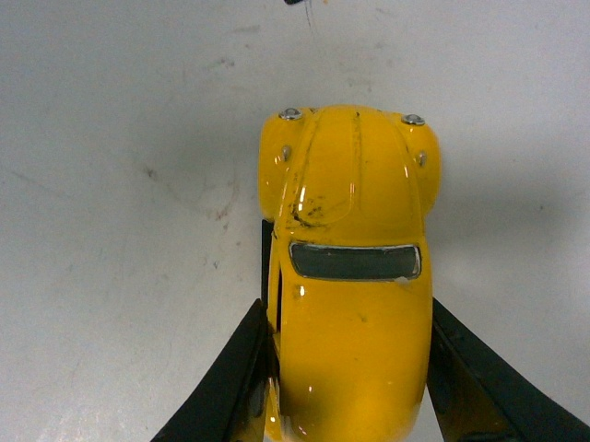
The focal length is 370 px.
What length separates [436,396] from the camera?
84 millimetres

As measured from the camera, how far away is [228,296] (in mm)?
114

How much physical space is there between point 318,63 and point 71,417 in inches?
5.26

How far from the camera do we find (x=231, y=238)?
4.45 inches

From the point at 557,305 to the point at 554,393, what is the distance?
34mm

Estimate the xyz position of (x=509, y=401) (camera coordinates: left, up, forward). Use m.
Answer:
(-0.037, -0.031, 0.063)

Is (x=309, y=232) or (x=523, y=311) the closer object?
(x=309, y=232)

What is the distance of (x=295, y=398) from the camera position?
0.259ft

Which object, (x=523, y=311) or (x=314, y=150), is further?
(x=523, y=311)

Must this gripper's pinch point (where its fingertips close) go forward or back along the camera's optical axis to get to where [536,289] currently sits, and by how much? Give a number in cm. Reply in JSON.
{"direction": "forward", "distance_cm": 2.7}

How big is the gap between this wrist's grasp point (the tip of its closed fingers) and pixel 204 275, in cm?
3.9

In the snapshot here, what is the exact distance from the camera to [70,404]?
11.1 cm

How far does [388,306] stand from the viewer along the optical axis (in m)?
0.078

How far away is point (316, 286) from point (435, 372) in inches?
1.34

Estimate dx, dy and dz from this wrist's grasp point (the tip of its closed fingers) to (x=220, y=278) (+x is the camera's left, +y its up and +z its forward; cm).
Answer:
(3.1, 0.6, 1.3)

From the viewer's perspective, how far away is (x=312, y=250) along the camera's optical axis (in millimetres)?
83

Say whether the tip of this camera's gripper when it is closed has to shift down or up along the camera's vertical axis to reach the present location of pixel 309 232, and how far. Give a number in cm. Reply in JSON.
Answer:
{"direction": "up", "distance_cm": 2.1}

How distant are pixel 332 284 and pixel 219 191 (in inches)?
2.01

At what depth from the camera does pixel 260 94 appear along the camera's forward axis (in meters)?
0.113

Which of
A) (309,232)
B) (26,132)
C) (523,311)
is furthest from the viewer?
(523,311)

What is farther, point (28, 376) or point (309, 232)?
point (28, 376)

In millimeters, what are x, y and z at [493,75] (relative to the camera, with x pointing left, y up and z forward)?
(-65, 50, 120)

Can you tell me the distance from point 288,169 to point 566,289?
4.40 inches

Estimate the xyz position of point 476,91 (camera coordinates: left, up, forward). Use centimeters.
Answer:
(-5.9, 4.4, 12.0)

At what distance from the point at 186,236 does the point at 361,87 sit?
0.072 m

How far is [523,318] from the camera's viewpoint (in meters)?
0.128

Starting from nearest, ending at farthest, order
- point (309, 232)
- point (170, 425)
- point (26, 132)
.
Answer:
1. point (170, 425)
2. point (309, 232)
3. point (26, 132)
